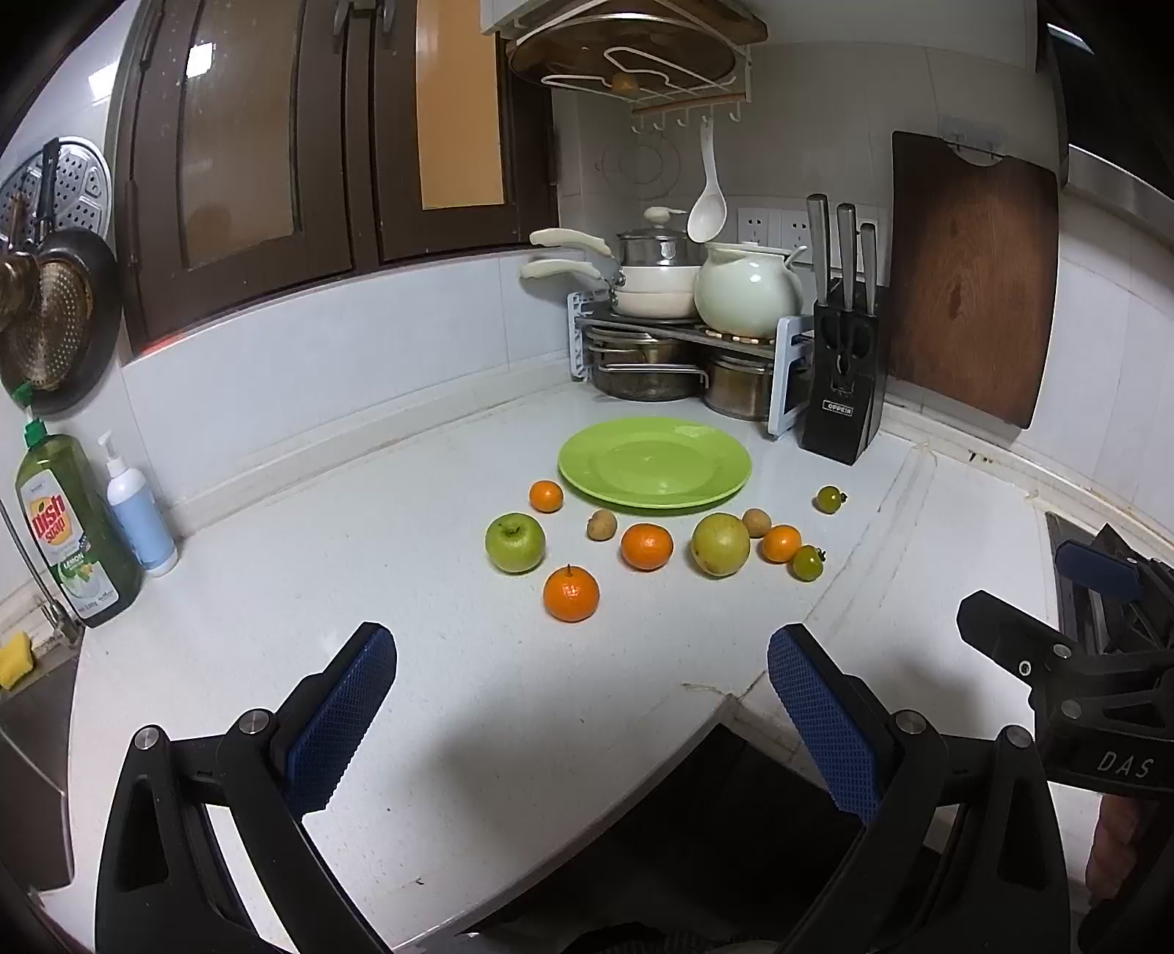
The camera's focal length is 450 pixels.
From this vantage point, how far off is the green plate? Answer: 528mm
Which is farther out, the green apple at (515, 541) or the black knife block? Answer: The black knife block
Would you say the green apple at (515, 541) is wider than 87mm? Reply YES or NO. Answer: NO
